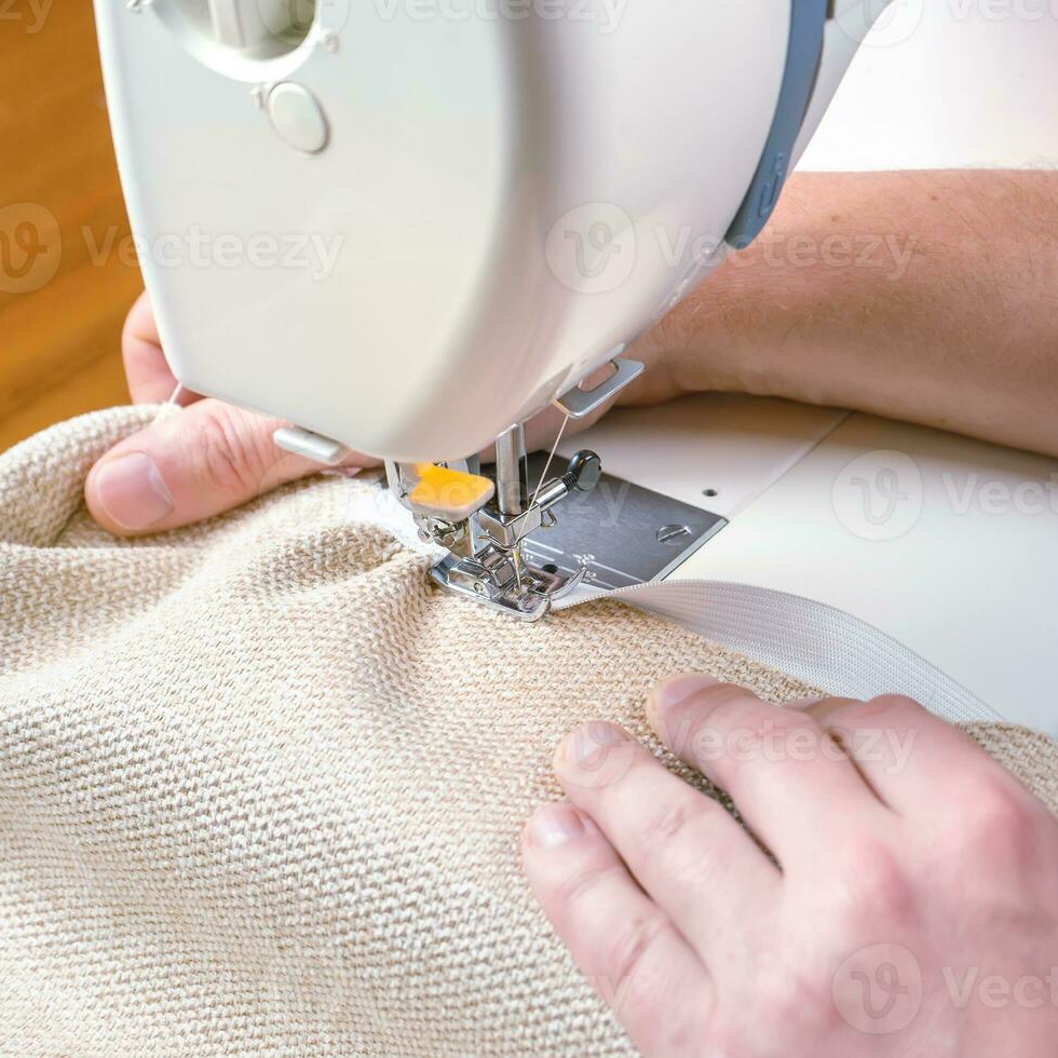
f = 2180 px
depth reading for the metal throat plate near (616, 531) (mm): 538
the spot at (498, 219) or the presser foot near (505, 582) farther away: presser foot near (505, 582)
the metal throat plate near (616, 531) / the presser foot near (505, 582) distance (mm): 43
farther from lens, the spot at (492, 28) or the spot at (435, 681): spot at (435, 681)
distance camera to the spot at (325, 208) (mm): 407
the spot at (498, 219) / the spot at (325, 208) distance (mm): 36
